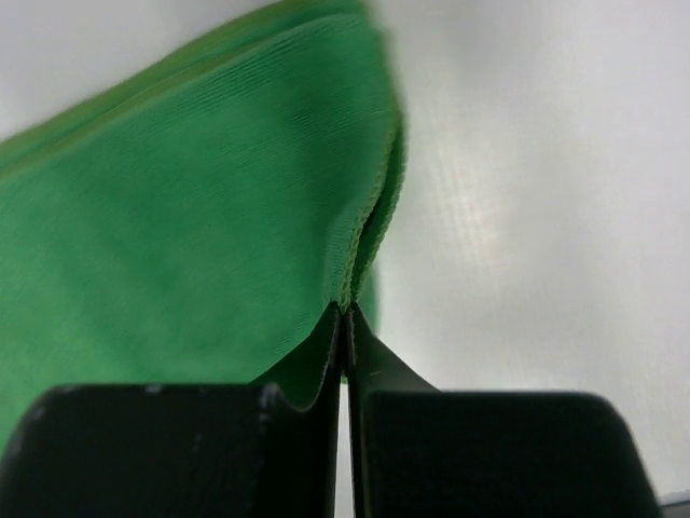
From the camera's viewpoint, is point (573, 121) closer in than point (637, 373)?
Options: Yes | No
Yes
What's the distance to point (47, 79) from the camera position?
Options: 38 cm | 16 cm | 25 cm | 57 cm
16 cm
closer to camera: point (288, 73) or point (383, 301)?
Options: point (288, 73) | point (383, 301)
point (288, 73)
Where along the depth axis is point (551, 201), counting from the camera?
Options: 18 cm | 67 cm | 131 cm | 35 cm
18 cm
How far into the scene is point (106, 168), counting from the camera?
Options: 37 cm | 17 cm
17 cm
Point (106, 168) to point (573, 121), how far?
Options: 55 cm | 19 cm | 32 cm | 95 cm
19 cm
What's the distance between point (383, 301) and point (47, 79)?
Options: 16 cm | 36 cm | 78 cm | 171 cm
16 cm
